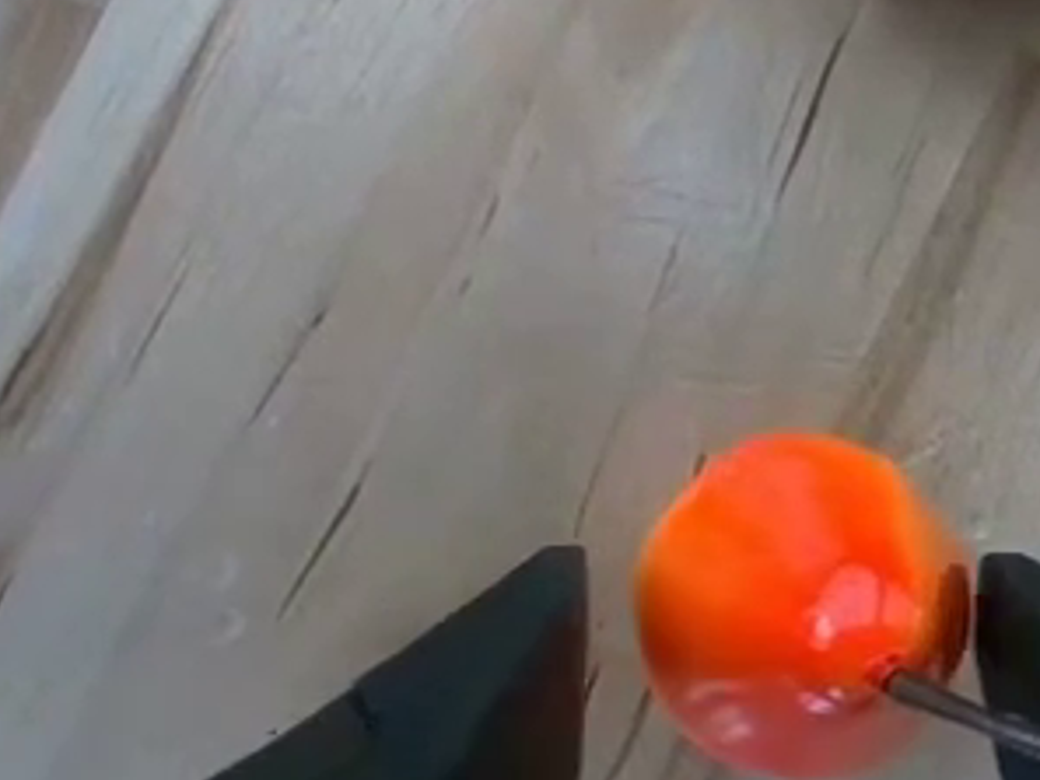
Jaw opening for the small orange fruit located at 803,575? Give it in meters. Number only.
0.025
